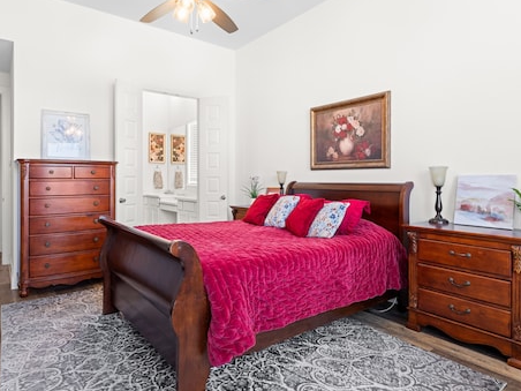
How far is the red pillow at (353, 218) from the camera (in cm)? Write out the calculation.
Endpoints: (349, 199), (349, 233)
Actual size ≈ 29.6 cm
Size in the image = 233 - 199 = 34 px
Focal length ≈ 360 px
Distance from the camera = focal length × actual size / size in the image = 360 × 29.6 / 34 = 313.4 cm
